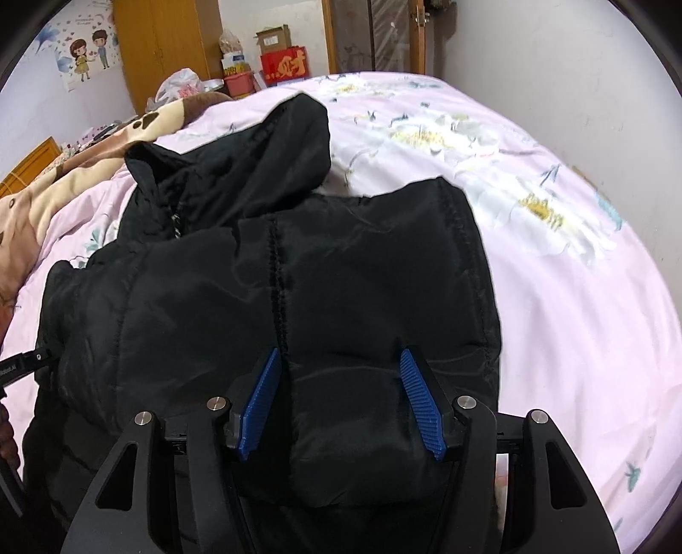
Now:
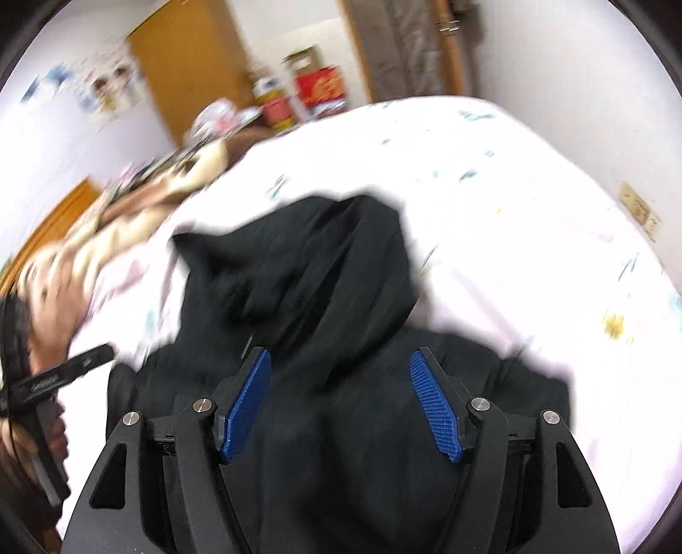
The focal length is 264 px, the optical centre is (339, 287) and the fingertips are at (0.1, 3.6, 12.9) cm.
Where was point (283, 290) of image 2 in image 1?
[216, 178]
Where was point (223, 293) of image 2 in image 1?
[163, 190]
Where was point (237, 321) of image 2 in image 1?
[171, 209]
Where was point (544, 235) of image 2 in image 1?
[467, 151]
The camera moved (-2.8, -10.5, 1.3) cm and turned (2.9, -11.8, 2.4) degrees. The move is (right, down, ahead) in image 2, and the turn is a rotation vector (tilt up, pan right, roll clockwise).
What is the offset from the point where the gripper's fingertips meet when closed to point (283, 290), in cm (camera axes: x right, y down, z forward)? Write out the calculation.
Match in image 1: (216, 178)
Lens distortion: too large to triangulate
Depth: about 26.2 cm
Right of the camera: about -5.7 cm
Down from the camera: about 0.4 cm
From the fingertips = (right, down, depth) - fingertips = (-5.7, 0.4, 26.2) - (0.1, 3.6, 12.9) = (-5.8, -3.2, 13.3) cm
Is that point where the fingertips would close? no
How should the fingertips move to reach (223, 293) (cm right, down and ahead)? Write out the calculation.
Match in image 1: (163, 190)
Lens distortion: too large to triangulate
Depth: about 27.9 cm
Right of the camera: about -13.3 cm
Down from the camera: about 0.8 cm
From the fingertips = (right, down, depth) - fingertips = (-13.3, 0.8, 27.9) - (0.1, 3.6, 12.9) = (-13.4, -2.8, 15.0) cm
Is that point where the fingertips would close? no
